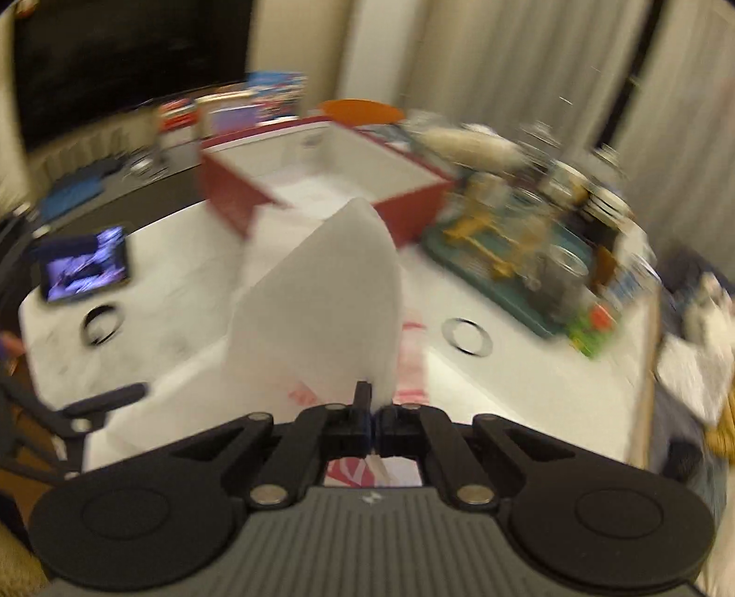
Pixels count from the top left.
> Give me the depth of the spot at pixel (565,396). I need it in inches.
14.9 in or so.
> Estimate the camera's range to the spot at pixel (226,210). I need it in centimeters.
I'd say 42.7 cm.
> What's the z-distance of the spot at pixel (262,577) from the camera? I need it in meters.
Approximately 0.035 m.
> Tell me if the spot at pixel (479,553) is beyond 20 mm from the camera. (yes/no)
Yes.
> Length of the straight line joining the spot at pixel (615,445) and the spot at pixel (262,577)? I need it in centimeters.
I'd say 48.2 cm.
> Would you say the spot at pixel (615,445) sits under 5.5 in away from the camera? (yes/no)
No.
